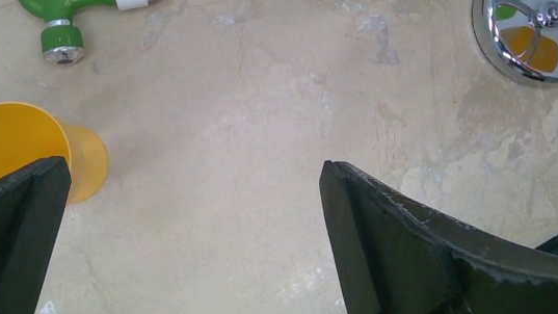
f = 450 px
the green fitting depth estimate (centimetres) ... 42.2
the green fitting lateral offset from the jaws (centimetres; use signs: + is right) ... -14.4
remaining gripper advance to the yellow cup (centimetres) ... 9.4
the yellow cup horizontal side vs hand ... left
